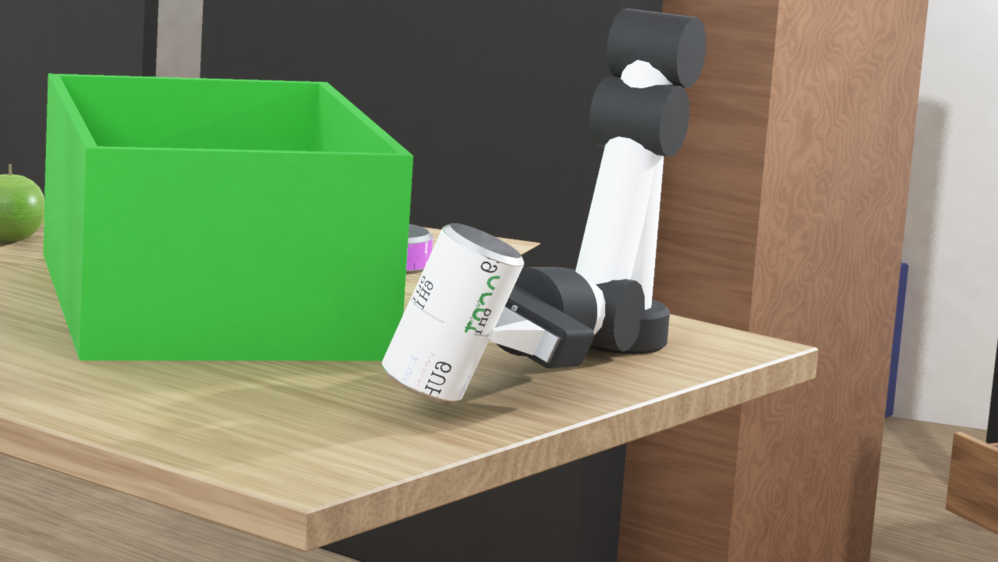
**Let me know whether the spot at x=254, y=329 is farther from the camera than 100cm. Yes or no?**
yes

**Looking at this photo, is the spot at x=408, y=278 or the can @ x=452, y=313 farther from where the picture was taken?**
the spot at x=408, y=278

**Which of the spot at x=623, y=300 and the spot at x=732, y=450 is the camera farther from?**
the spot at x=732, y=450

